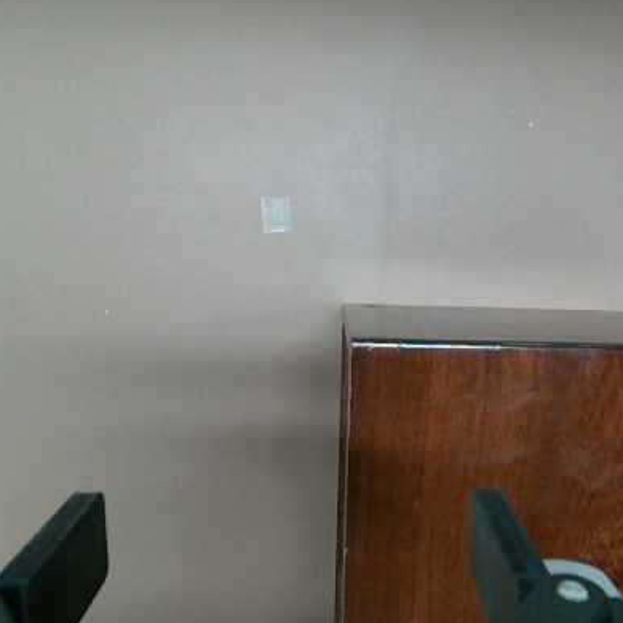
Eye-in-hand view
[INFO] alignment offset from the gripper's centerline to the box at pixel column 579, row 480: right: 14 cm / down: 6 cm
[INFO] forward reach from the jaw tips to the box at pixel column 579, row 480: 16 cm
